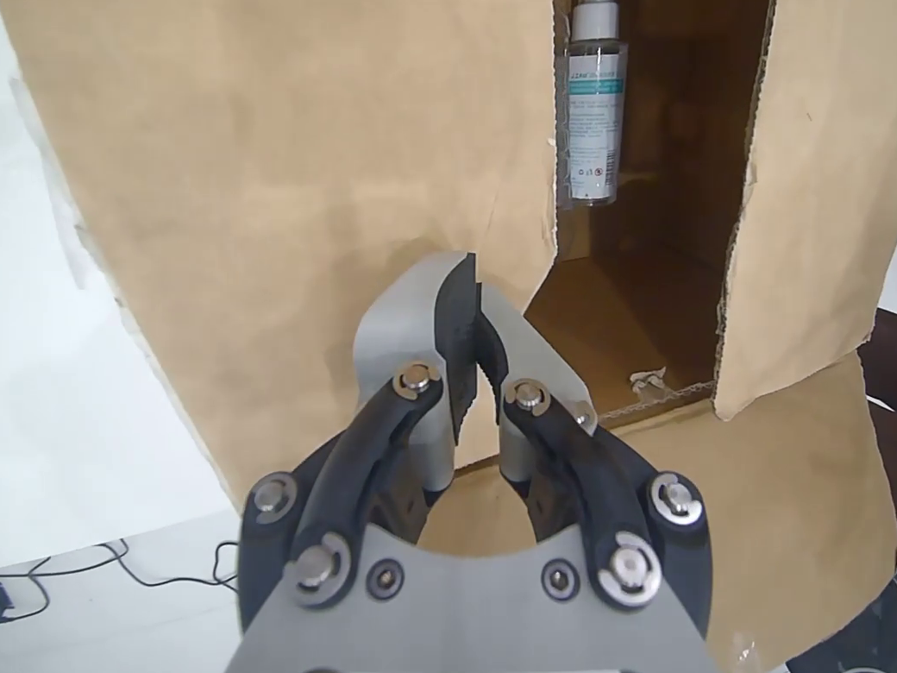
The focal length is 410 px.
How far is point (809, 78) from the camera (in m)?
0.13
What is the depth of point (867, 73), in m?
0.14
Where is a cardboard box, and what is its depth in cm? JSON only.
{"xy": [287, 52], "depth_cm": 9.4}
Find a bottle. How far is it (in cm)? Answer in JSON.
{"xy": [598, 55], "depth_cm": 23.1}
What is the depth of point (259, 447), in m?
0.13
